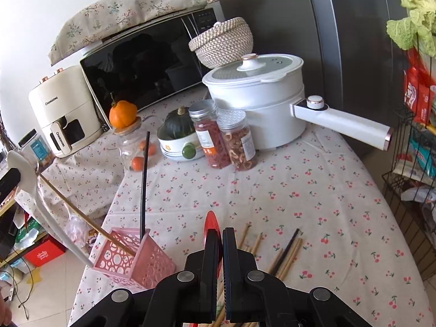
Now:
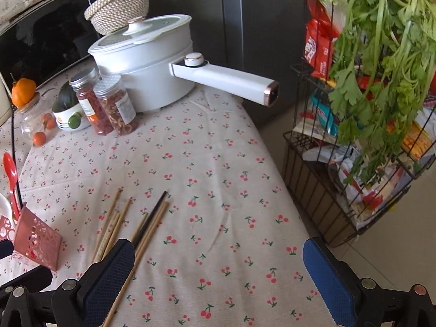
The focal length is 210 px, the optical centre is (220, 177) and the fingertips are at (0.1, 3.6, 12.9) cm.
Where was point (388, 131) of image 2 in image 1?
out of view
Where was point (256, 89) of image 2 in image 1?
[377, 135]
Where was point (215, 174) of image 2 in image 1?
[341, 214]
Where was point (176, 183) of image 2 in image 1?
[307, 221]
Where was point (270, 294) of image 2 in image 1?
[391, 319]
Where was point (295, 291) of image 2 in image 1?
[408, 315]
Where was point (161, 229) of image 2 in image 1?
[296, 264]
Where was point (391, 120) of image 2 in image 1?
out of view
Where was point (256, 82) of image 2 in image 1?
[377, 128]
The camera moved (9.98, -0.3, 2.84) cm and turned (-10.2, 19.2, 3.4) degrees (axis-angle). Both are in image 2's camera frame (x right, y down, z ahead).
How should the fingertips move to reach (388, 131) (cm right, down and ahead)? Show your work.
Match in image 1: out of view, so can't triangulate
Depth ~ 17.6 cm
Right of the camera ~ 19.1 cm
Down from the camera ~ -5.2 cm
From the fingertips = (right, down, depth) - fingertips = (19.1, -5.2, 17.6) - (0.1, 3.6, 12.9) = (19.0, -8.8, 4.7) cm
Between the fingers? no
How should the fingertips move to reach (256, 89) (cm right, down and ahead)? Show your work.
Match in image 1: (377, 135)
Lens distortion: too large to triangulate
Depth ~ 29.1 cm
Right of the camera ~ 5.4 cm
Down from the camera ~ -13.2 cm
From the fingertips = (right, down, depth) - fingertips = (5.4, -13.2, 29.1) - (0.1, 3.6, 12.9) = (5.3, -16.8, 16.2) cm
Between the fingers? no
